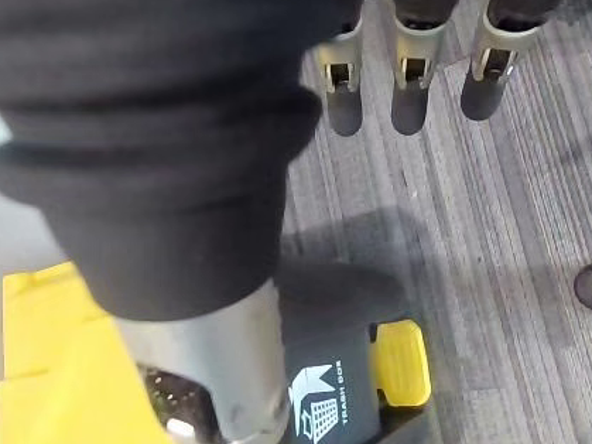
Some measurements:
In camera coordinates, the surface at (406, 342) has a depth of 61.7 centimetres.
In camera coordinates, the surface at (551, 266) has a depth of 55.7 centimetres.
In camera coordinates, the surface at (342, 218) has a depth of 76.7 centimetres.
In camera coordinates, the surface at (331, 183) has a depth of 79.3 centimetres.
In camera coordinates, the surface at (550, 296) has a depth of 55.2 centimetres.
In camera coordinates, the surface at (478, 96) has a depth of 15.4 centimetres.
